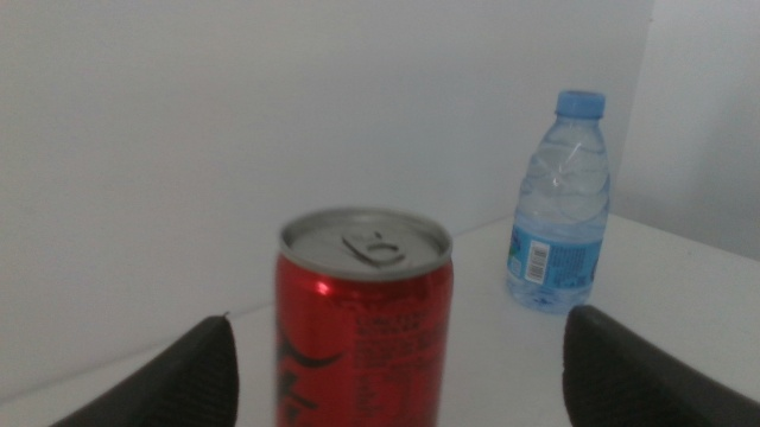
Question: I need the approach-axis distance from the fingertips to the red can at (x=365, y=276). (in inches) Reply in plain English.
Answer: Projected onto the approach axis, the distance from the fingertips to the red can at (x=365, y=276) comes to 2.9 inches.

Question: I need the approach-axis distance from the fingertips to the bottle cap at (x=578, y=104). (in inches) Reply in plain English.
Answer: Projected onto the approach axis, the distance from the fingertips to the bottle cap at (x=578, y=104) comes to 10.5 inches.

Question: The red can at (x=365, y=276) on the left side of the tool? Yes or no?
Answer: yes

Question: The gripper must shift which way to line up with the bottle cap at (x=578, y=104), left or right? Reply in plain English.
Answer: To line up with the bottle cap at (x=578, y=104), the gripper must shift right.

